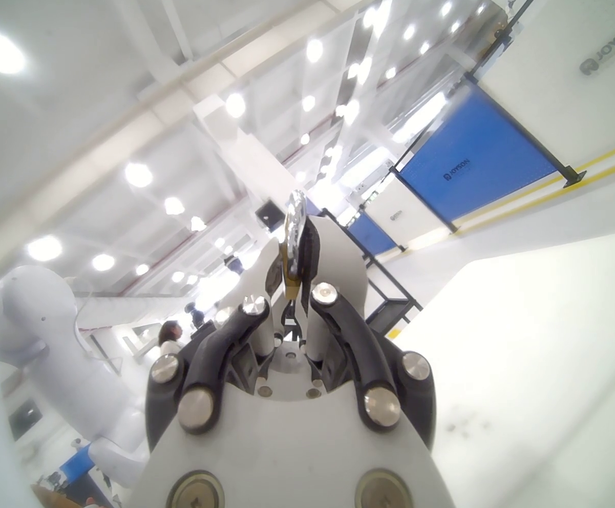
<question>When you look at this photo, can you tell me which of the two, pixel 77,68 or pixel 45,240, is positioned farther away from the camera that took it?
a) pixel 77,68
b) pixel 45,240</question>
<answer>b</answer>
<question>i need the depth for pixel 193,35
a) 0.6 m
b) 1.0 m
c) 1.6 m
d) 2.6 m</question>
<answer>d</answer>
<question>How far would I have to move to get from pixel 251,156 to pixel 211,76 in a straight line?
a) 1.1 m
b) 1.9 m
c) 3.2 m</question>
<answer>a</answer>
